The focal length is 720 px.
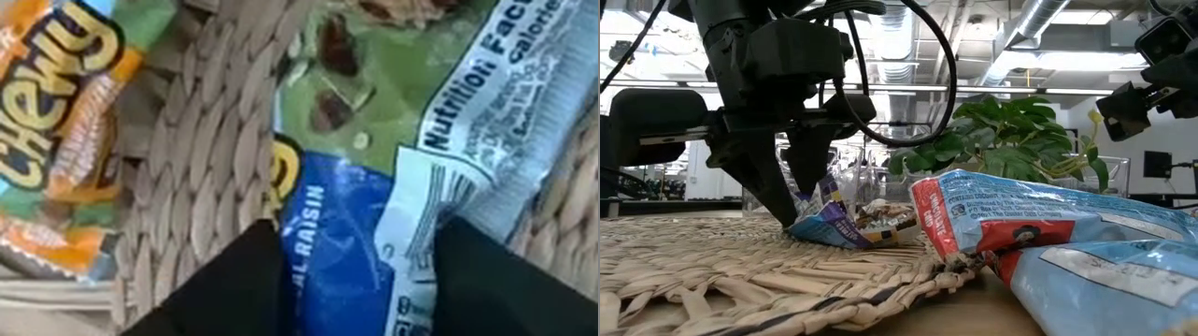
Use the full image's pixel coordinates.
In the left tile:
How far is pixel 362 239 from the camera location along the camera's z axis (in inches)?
3.57

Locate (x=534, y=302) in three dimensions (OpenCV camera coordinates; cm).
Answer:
(2.5, 1.4, 7.7)

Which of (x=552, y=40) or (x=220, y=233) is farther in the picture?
(x=220, y=233)

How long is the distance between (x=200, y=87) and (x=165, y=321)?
6.1 centimetres

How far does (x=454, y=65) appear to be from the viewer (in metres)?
0.091

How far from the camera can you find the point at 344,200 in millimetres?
91

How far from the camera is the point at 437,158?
3.57 inches

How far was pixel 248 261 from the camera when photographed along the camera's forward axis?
0.290 feet

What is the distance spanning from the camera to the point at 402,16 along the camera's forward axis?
0.093 m

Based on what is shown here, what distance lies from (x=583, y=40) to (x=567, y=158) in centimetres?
2.0

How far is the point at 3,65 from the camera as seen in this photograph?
110 mm

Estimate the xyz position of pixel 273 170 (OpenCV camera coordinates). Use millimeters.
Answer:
(-3, 0, 98)

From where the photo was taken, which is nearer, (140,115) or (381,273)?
(381,273)

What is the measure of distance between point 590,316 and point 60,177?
0.084 m

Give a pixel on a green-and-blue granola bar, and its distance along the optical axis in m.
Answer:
(470, 58), 0.091 m

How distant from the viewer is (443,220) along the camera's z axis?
9.4 centimetres

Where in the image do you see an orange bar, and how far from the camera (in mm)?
(30, 122), 114 mm

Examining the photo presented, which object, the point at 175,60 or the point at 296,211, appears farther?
the point at 175,60
